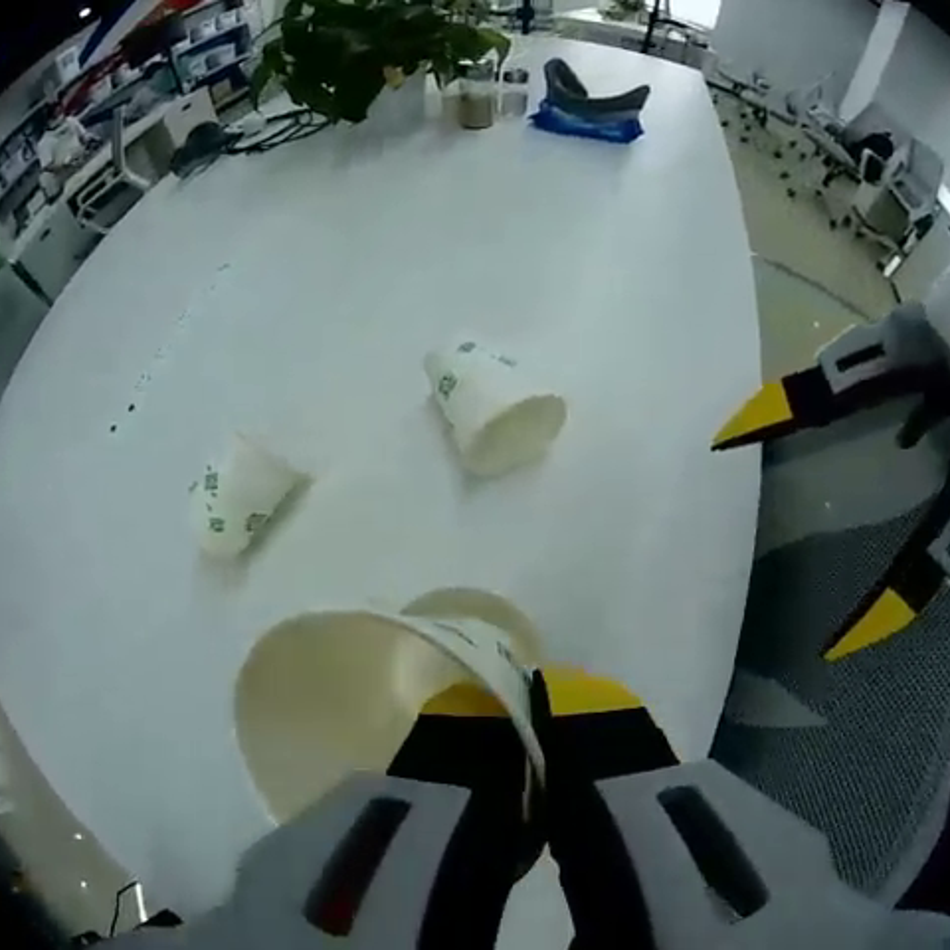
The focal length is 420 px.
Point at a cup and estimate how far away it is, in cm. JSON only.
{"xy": [505, 420], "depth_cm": 23.6}
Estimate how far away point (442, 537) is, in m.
0.269
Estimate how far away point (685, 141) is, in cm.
53.7
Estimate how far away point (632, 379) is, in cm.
32.4
